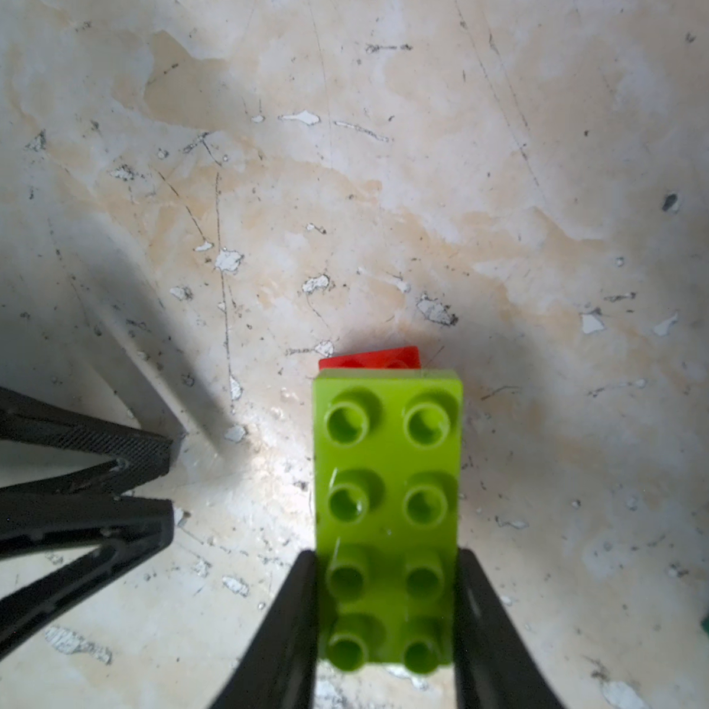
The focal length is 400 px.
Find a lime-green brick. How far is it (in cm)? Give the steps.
Location: (386, 415)
Edges: (316, 520), (457, 521)
Span in the image = √((457 - 316)² + (521 - 520)²) = 141 px
Physical span ≈ 2.9 cm
Distance from the camera = focal length × physical span / span in the image = 400 × 2.9 / 141 = 8.2 cm
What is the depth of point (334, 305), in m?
0.14
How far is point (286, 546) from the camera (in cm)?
14.3
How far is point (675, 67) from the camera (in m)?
0.13
